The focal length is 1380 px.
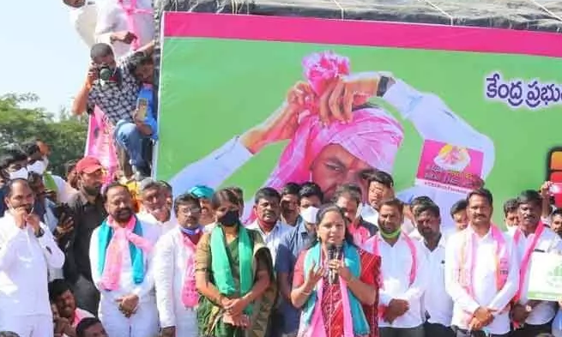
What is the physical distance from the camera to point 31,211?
9.61 metres

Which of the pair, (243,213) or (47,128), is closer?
(243,213)

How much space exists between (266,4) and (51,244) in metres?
2.91

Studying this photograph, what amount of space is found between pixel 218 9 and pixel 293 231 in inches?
91.0

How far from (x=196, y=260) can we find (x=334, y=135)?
2.24 meters

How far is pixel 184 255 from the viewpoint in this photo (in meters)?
9.70

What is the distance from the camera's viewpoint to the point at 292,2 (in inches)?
453

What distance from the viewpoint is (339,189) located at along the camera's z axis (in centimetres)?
980

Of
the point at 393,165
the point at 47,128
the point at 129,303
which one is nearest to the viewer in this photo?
the point at 129,303

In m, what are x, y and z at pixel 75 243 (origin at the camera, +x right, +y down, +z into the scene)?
(-1.54, 0.57, 10.38)

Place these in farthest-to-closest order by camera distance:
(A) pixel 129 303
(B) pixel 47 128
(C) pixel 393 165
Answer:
(B) pixel 47 128 > (C) pixel 393 165 > (A) pixel 129 303

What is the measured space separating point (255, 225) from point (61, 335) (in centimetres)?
172

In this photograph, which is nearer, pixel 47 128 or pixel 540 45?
pixel 540 45

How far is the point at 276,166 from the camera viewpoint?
36.7 ft

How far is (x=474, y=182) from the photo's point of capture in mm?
11463

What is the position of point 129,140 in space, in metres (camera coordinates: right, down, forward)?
(-1.20, -0.22, 10.98)

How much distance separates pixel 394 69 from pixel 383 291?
2.26m

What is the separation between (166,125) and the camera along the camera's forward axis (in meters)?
11.0

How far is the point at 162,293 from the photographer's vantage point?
31.6ft

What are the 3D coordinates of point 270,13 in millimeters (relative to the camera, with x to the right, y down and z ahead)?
(-84, -1275, 11345)

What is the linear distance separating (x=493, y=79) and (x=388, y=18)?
1024 mm

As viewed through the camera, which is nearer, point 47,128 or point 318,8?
point 318,8

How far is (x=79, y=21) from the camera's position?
38.9ft
